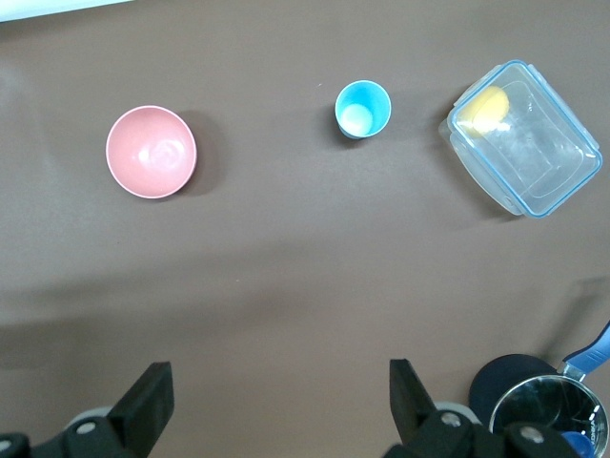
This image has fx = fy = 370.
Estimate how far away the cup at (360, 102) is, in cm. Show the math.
Real size ≈ 8.3 cm
Edges: (354, 82), (372, 135)
Size in the image = √((372 - 354)² + (135 - 82)²) = 56 px
Distance = focal length · real size / size in the image = 370 · 8.3 / 56 = 54.8 cm
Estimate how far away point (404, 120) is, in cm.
57.9
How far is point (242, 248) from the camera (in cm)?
59.9
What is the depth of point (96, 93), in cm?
58.0
